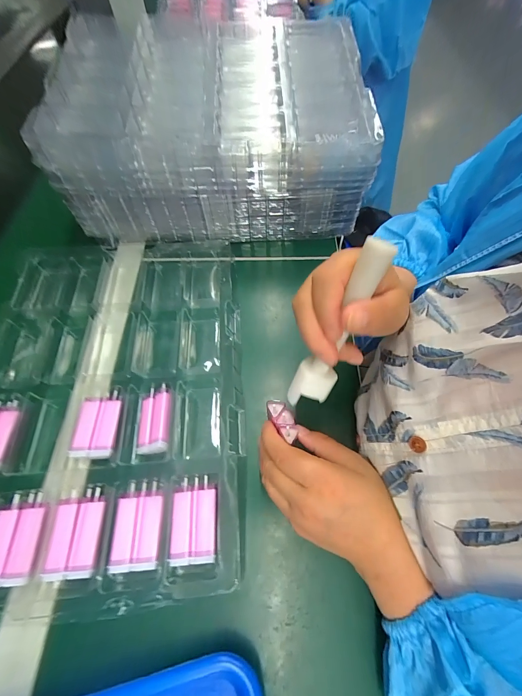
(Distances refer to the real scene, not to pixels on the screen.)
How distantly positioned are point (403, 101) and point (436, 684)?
131.4cm

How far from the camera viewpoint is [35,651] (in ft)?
0.798

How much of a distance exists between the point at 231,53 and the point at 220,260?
0.306 m

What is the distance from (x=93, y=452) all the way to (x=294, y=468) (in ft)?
0.685

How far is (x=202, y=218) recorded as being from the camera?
1.411 feet

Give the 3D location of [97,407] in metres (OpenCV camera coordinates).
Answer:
(-0.176, 0.065, 0.328)

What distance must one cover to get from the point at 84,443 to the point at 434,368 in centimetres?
33.3

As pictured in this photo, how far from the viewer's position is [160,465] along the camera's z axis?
0.293m

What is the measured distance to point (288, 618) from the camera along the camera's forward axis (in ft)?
0.821

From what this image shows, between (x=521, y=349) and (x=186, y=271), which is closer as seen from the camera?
(x=521, y=349)

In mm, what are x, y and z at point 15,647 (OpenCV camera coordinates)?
(-196, 241, 246)

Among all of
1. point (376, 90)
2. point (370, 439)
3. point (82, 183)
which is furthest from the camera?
point (376, 90)

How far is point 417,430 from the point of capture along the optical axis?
8.39 inches

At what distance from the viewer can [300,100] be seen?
0.400 meters

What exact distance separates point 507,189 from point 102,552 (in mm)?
425

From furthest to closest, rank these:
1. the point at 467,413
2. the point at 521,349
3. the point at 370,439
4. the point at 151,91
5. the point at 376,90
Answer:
the point at 376,90 > the point at 151,91 > the point at 370,439 > the point at 467,413 > the point at 521,349

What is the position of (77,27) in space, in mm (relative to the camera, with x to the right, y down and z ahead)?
(-270, -474, 456)

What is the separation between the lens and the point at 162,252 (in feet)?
1.491

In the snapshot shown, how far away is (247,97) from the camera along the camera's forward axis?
403 mm

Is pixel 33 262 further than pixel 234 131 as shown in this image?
Yes

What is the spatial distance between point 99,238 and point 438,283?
471 mm

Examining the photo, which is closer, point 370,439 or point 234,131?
point 370,439

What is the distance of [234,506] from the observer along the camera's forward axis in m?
0.271
